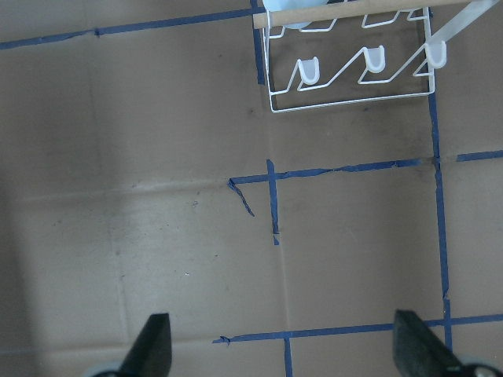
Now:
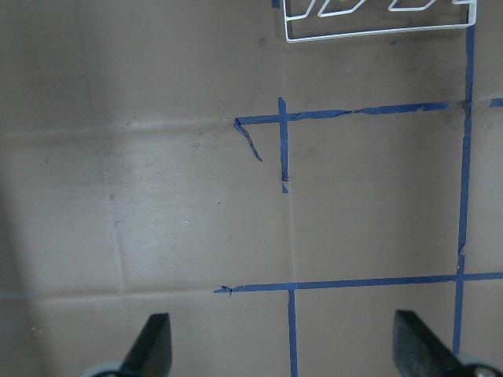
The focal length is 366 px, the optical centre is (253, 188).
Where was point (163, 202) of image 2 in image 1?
[165, 256]
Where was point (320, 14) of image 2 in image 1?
[299, 89]
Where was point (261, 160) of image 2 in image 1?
[253, 215]
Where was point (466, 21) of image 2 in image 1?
[427, 90]
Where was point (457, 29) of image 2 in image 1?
[420, 97]
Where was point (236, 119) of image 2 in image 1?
[230, 179]
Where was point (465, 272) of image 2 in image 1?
[452, 316]
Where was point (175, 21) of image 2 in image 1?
[175, 98]
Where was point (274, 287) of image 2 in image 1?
[270, 336]
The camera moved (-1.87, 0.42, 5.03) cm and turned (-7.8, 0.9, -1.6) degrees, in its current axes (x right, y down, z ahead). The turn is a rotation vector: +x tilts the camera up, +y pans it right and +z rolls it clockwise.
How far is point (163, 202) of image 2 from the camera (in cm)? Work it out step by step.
In image 1: (165, 256)
Lens distortion: small
Corrected for the turn = (165, 256) rotated by (7.8, -0.9, 1.6) degrees = (159, 203)
Shift in x = 159 - 163 = -4 px, too small to triangulate
Estimated depth ≈ 51.3 cm
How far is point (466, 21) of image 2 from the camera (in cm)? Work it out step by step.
In image 1: (427, 90)
Lens distortion: small
Corrected for the turn = (427, 90) rotated by (7.8, -0.9, 1.6) degrees = (431, 40)
Shift in x = 431 - 466 = -35 px
Pixels from centre = 431 - 253 = 178 px
Depth = (focal length × move right - pixels from centre × move ahead) / shift = (366 × (-1.87) - 178 × 5.03) / (-35) = (-684.42 - 895.34) / (-35) = -1579.76 / (-35) = 45.1 cm
